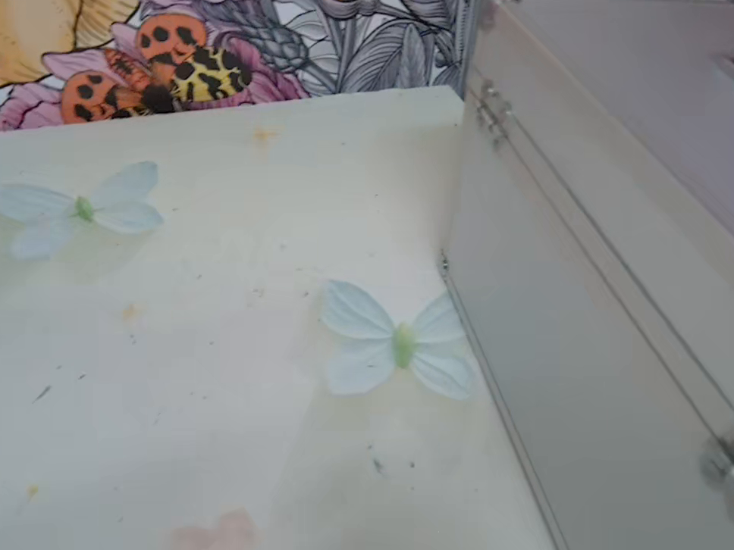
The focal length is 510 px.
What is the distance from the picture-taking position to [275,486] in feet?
0.80

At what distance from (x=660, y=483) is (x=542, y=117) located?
0.13 m

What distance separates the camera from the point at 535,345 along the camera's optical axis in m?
0.21

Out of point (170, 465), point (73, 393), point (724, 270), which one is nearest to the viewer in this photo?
point (724, 270)

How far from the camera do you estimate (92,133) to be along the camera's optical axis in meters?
0.44

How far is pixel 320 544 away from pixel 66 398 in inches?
5.86

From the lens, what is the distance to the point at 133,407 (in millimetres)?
271

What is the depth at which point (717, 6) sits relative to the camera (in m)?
0.25

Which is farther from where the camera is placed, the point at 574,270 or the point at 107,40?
the point at 107,40

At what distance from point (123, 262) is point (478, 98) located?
239 millimetres

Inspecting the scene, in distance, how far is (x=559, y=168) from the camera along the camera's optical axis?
189 mm

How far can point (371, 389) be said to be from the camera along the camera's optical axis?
280mm

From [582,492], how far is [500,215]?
12.0 centimetres

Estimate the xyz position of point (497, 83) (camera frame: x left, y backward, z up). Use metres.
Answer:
(-0.061, -0.232, 0.081)

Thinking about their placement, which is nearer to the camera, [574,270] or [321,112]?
[574,270]

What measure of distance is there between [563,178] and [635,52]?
0.195 ft

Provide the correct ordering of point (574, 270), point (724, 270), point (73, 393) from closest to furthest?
1. point (724, 270)
2. point (574, 270)
3. point (73, 393)

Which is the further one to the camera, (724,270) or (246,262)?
(246,262)

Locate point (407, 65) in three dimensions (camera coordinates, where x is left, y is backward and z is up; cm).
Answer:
(-4.5, -53.3, 20.0)

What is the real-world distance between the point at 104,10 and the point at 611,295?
42.9cm

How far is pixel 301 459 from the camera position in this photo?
9.92 inches

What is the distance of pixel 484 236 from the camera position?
260 mm

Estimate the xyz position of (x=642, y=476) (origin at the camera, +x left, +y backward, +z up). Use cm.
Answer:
(-8.7, -14.9, -5.9)
